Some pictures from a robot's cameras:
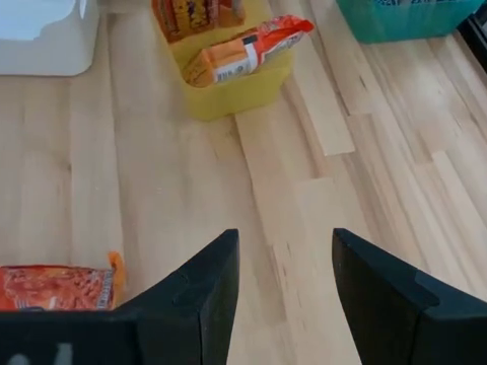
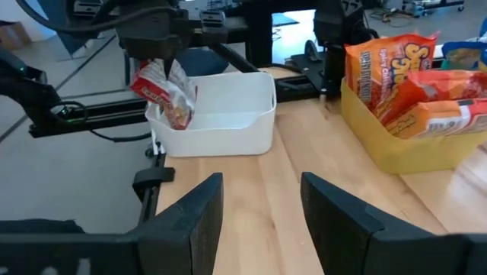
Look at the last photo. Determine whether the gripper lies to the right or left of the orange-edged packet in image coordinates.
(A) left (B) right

(A) left

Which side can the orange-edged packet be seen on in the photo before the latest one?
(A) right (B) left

(B) left

